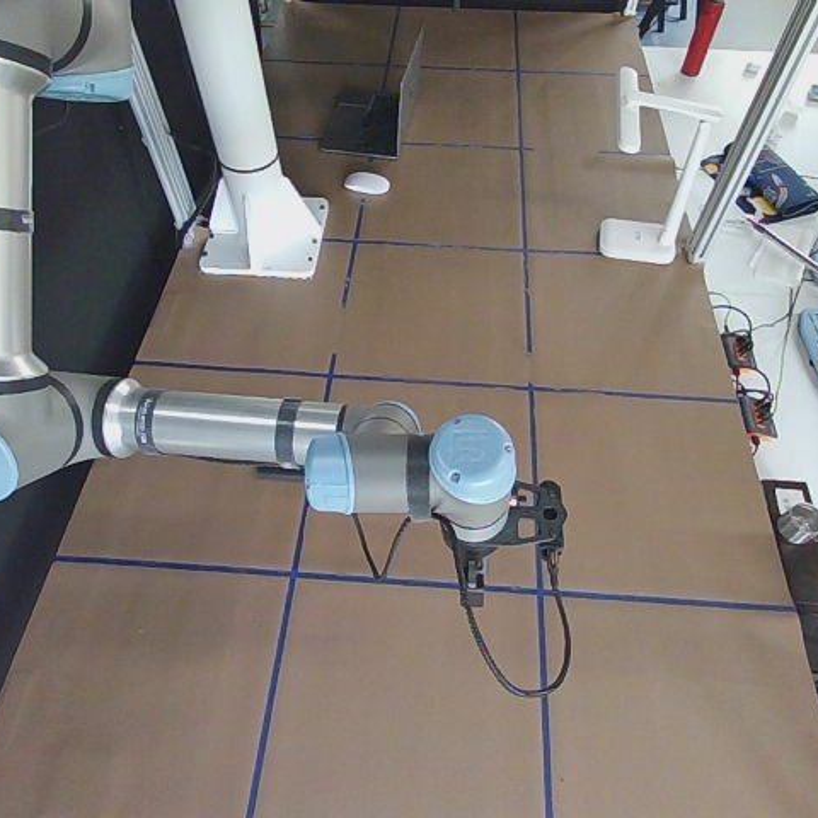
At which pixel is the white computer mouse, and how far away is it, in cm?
(365, 183), 157.1 cm
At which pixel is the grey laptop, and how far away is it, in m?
(367, 125), 1.738 m
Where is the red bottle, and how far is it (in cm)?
(704, 26), 200.9 cm
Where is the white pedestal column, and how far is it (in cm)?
(261, 224), 138.1 cm
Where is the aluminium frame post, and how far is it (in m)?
(803, 26), 1.017 m
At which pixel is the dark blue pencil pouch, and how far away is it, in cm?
(774, 188), 171.6 cm
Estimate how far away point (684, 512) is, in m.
1.087
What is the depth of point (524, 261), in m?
1.446
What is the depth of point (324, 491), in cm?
57.6
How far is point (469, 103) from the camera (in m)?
1.839
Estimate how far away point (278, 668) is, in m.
0.940
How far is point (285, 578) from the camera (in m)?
1.018
